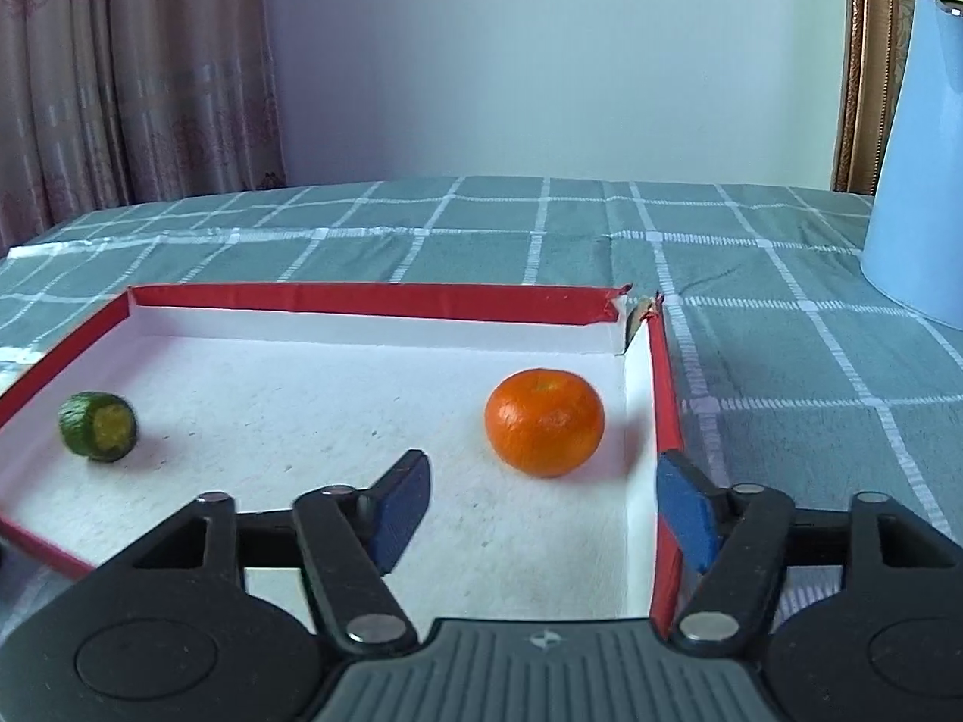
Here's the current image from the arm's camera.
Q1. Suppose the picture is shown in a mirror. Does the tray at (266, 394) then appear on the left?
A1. No

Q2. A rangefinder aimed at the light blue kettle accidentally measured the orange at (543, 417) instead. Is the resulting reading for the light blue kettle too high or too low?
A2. Too low

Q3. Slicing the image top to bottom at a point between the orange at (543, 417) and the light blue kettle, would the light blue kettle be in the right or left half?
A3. Right

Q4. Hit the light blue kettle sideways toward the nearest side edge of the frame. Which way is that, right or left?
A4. Right

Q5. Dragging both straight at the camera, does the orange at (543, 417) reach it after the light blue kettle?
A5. No

